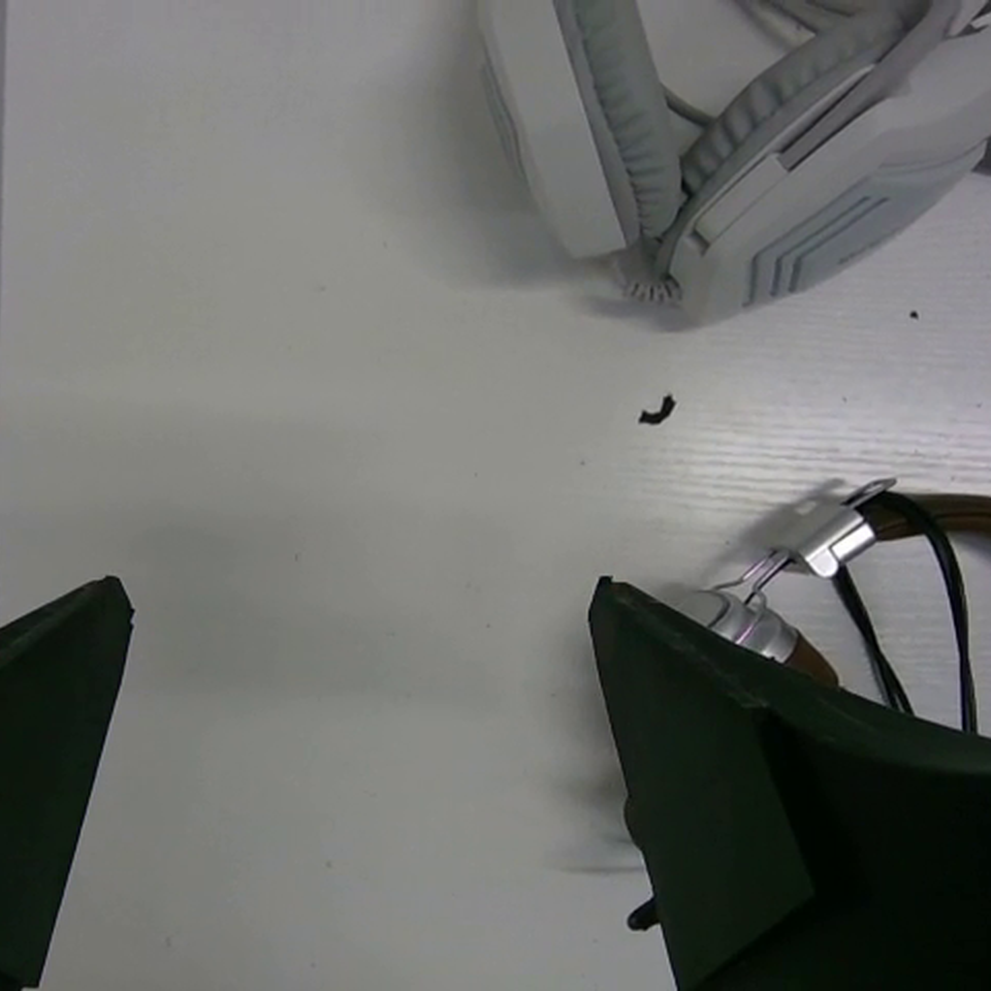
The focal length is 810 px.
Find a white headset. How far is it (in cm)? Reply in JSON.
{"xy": [861, 129], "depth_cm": 23.6}
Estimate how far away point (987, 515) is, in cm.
28.6
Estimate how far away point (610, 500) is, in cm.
34.1
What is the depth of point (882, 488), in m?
0.29
